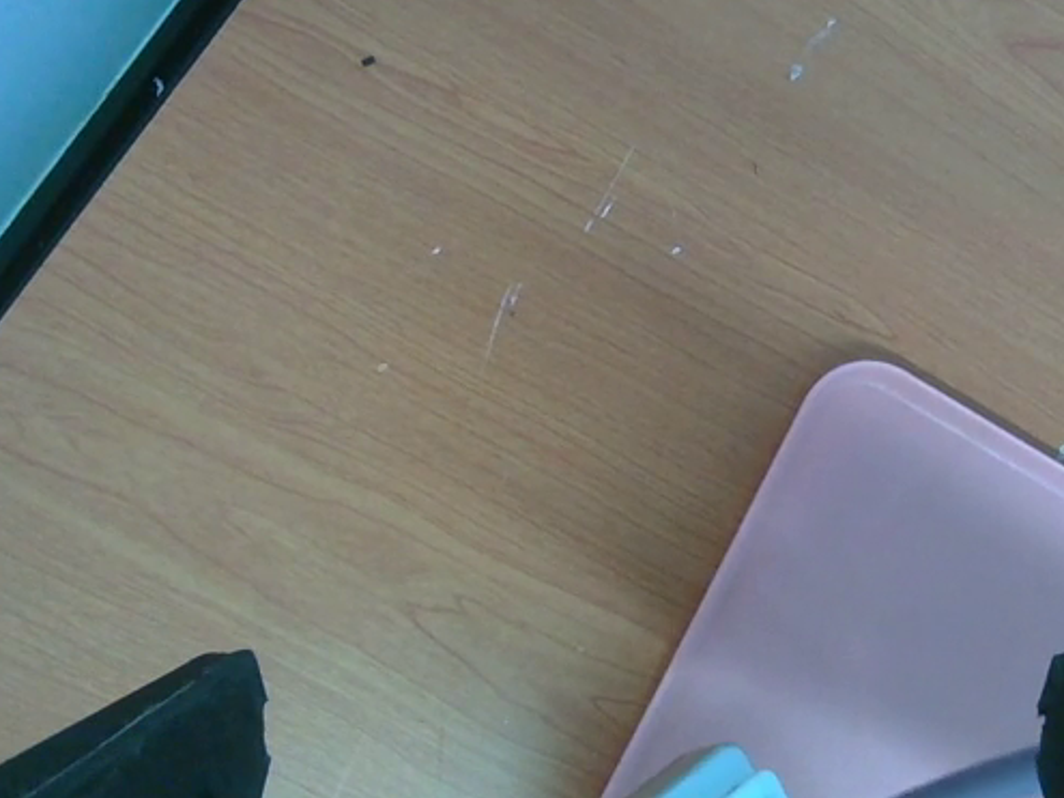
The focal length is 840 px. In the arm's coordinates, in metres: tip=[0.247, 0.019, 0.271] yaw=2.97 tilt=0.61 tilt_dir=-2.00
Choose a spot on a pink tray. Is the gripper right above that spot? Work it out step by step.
Pink tray: at (921, 558)
Where the gripper would land: (546, 581)
Offset right in the image ≈ 0.165 m
Offset up in the image ≈ 0.008 m
Image right, in the arm's axes = (cos(yaw), sin(yaw)) = (cos(2.97), sin(2.97)) = (-0.985, 0.171)
Image up, in the arm's axes = (-sin(yaw), cos(yaw)) = (-0.171, -0.985)
Move = offset right · image right + offset up · image up = 0.165 · (-0.985, 0.171) + 0.008 · (-0.171, -0.985) = (-0.164, 0.020) m
Target = tip + move = (0.247, 0.019) + (-0.164, 0.020) = (0.083, 0.039) m
Distance to move = √((-0.164)² + 0.020²) = 0.165 m
Lined up (within 0.02 m)? 0.165 ≥ 0.02, so no
